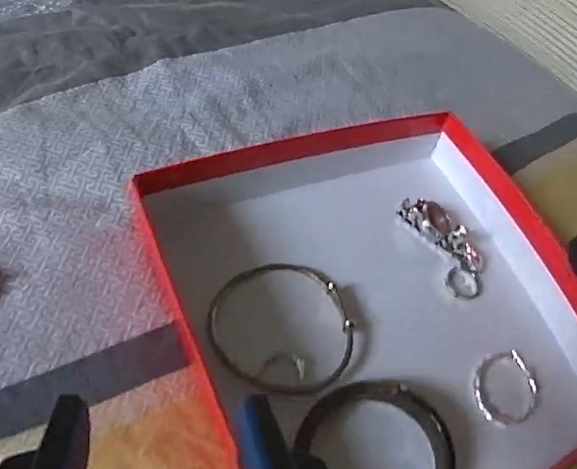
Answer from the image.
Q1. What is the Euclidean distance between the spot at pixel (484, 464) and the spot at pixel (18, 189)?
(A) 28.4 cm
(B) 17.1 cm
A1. A

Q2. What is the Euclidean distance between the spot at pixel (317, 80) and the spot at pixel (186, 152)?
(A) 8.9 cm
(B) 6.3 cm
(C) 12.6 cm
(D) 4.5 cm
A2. C

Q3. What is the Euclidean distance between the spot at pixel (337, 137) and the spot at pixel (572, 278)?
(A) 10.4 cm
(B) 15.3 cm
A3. B

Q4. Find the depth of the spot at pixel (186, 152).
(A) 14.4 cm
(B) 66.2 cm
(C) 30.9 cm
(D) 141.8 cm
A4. C

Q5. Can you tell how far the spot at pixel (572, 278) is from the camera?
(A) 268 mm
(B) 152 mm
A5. A

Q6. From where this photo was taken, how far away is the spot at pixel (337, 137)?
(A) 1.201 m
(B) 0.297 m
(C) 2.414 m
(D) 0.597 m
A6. B

